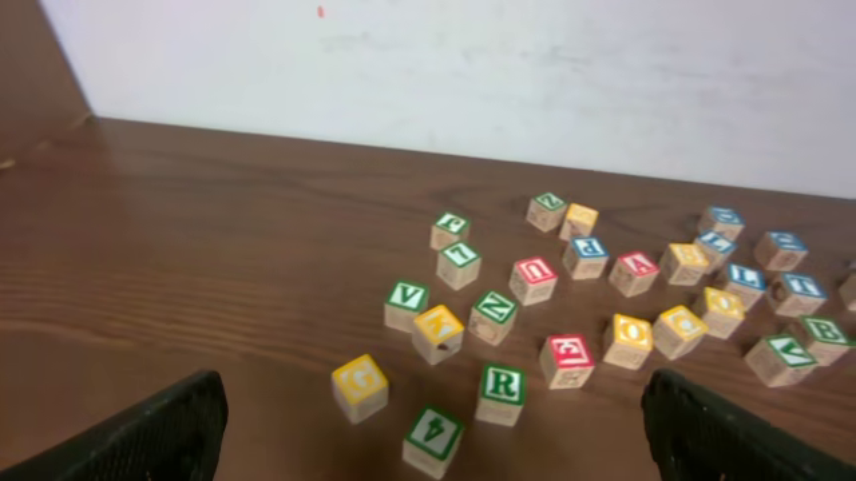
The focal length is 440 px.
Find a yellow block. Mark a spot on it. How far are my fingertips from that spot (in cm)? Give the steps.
Where the fingertips would meet: pixel (426, 394), depth ≈ 9.5 cm
Yellow block: pixel (357, 378), depth ≈ 30.6 cm
Forward = object depth − fingertip depth = 30.6 − 9.5 = 21.1 cm
Right of the fingertips ≈ -5.1 cm
Down from the fingertips ≈ 6.3 cm
Straight-line distance = √(forward² + right² + down²) = √(21.1² + (-5.1)² + 6.3²) = 22.6 cm
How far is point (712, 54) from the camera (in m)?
0.49
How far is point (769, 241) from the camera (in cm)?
46.4
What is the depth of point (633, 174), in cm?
59.7
